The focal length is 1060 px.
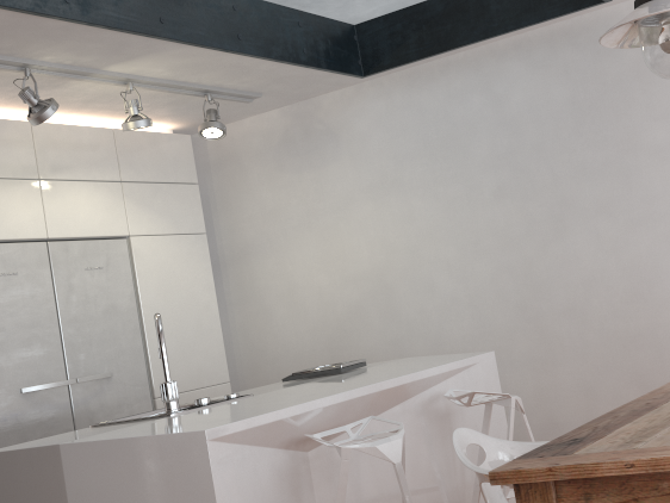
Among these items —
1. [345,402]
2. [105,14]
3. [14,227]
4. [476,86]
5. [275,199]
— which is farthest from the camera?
[275,199]

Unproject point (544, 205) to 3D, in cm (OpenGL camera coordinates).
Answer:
(112, 25, -557)

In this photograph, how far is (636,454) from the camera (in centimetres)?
229

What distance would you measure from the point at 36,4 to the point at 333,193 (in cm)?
254

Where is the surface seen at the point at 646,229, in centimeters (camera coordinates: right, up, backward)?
(158, 11, -525)

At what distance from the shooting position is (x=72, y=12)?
429 centimetres

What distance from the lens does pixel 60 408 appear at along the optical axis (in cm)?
547

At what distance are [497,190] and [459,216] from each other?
0.28 meters

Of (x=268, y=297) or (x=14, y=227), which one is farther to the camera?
(x=268, y=297)

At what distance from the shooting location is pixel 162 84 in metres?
5.45

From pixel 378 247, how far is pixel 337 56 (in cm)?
113

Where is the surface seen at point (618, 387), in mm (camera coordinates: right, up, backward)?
(1463, -707, -5373)

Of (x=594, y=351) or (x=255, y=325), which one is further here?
(x=255, y=325)

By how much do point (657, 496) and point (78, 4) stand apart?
3088mm

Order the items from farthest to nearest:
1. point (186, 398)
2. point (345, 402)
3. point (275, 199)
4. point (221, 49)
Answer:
point (275, 199)
point (186, 398)
point (221, 49)
point (345, 402)

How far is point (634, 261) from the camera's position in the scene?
5295mm

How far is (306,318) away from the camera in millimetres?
6481

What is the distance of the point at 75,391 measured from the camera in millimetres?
5565

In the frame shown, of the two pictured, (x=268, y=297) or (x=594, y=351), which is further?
(x=268, y=297)

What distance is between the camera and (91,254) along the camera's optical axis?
19.1 feet

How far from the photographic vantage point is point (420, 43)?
229 inches

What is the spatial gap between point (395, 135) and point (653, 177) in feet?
5.10

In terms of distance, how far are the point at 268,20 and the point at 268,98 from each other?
902 mm
